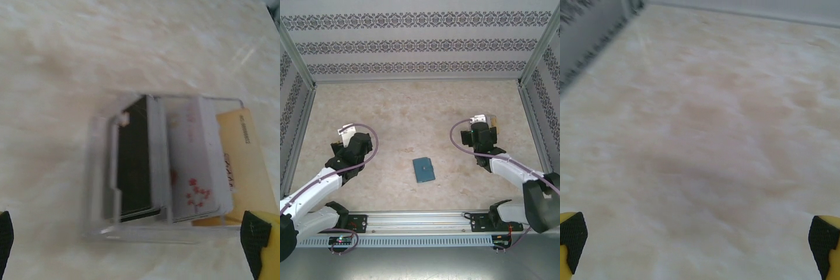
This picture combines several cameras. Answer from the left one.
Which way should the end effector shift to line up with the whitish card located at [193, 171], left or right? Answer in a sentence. To line up with the whitish card located at [193, 171], the gripper must shift right.
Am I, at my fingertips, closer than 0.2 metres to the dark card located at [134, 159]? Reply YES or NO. YES
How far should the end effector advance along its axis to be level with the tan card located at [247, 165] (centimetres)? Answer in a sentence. The axial distance from the jaws to the tan card located at [247, 165] is 8.2 centimetres.
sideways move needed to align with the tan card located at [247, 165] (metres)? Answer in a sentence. To line the gripper up with the tan card located at [247, 165], it needs to move 0.087 metres right.
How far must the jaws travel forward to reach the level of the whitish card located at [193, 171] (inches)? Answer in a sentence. To be level with the whitish card located at [193, 171], the gripper must still advance 2.8 inches.
